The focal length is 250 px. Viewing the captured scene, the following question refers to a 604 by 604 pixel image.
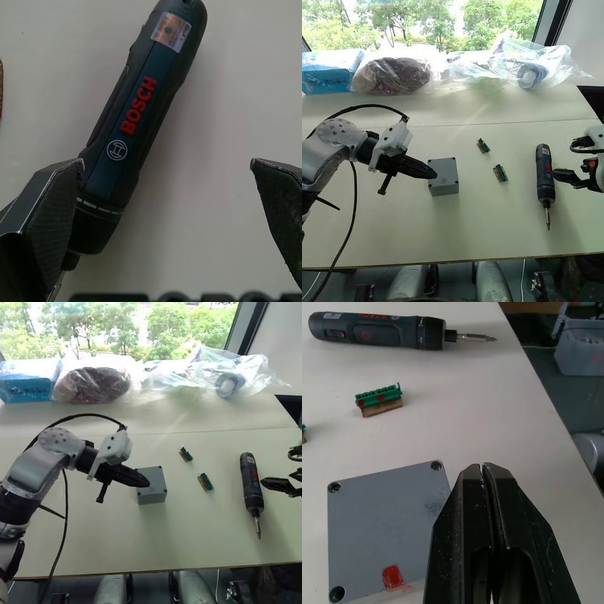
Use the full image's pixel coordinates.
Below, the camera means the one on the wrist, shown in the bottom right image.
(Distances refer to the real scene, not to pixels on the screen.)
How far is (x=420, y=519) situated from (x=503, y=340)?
0.941 feet

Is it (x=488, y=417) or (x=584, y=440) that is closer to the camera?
(x=488, y=417)

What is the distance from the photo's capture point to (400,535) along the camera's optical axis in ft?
0.476

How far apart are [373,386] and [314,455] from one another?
103 mm

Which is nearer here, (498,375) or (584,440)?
(498,375)

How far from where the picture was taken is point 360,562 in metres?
0.136

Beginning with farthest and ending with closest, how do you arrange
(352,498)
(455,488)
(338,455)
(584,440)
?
(584,440) → (338,455) → (352,498) → (455,488)

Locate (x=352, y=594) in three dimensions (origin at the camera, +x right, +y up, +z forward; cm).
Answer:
(-5.2, -7.3, 12.8)

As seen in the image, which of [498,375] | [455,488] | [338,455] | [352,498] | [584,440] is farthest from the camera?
[584,440]

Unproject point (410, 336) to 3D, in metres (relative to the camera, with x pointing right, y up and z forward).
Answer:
(-0.053, 0.143, 0.303)

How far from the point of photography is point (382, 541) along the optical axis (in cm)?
14.2

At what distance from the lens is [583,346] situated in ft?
3.683

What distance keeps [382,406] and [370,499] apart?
14.0 centimetres

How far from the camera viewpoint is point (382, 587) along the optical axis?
130 millimetres

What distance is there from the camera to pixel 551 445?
0.819 feet

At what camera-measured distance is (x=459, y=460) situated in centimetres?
23.8

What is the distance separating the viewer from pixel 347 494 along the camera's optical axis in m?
0.155

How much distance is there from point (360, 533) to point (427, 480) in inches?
2.00

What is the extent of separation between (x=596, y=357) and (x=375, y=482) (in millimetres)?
1340

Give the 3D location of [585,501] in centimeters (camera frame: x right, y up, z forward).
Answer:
(11.8, -4.4, 21.8)

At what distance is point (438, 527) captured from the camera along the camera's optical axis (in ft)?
0.214

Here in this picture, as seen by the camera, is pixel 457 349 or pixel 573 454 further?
pixel 457 349

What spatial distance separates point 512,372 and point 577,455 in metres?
0.130
